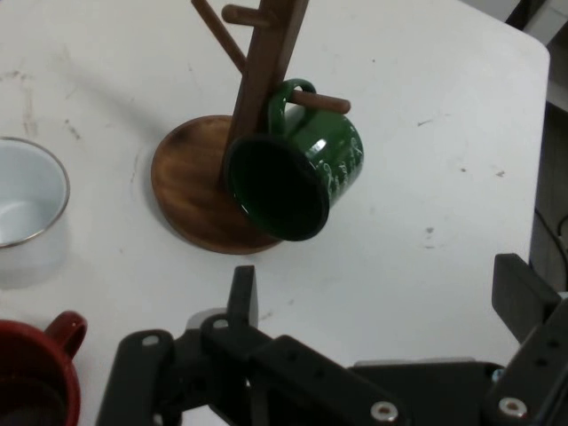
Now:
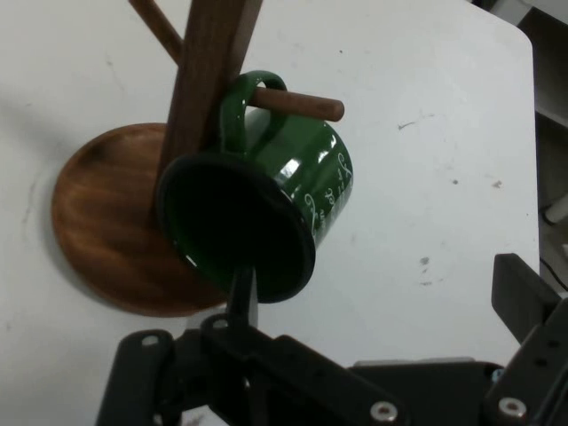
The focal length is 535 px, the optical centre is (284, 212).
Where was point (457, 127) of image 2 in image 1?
[470, 125]
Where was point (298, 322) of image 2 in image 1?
[323, 266]
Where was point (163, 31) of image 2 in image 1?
[235, 52]
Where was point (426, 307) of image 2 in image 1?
[426, 264]
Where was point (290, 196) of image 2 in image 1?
[315, 166]
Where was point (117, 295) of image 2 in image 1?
[194, 235]
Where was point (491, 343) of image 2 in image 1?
[477, 295]
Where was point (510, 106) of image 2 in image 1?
[522, 109]
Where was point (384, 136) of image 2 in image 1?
[405, 131]
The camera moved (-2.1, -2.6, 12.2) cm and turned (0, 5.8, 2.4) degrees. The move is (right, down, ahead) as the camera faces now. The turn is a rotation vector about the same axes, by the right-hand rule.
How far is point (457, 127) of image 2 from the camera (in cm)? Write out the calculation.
In image 1: (470, 125)
Lens distortion: small
Corrected for the turn = (470, 125) rotated by (0, -5.8, -2.4) degrees = (408, 121)
Shift in x = 408 − 457 = -49 px
Pixels from centre = 408 − 284 = 124 px
Depth = (focal length × move right − pixels from centre × move ahead) ÷ shift = (535 × (-2.1) − 124 × 12.2) ÷ (-49) = (-1123.5 − 1512.8) ÷ (-49) = -2636.3 ÷ (-49) = 53.8 cm
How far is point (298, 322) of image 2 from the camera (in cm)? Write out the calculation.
In image 1: (323, 266)
Lens distortion: small
Corrected for the turn = (323, 266) rotated by (0, -5.8, -2.4) degrees = (271, 265)
Shift in y = 265 − 322 = -57 px
Pixels from centre = 265 − 212 = 53 px
Depth = (focal length × move down − pixels from centre × move ahead) ÷ shift = (535 × (-2.6) − 53 × 12.2) ÷ (-57) = (-1391 − 646.6) ÷ (-57) = -2037.6 ÷ (-57) = 35.7 cm
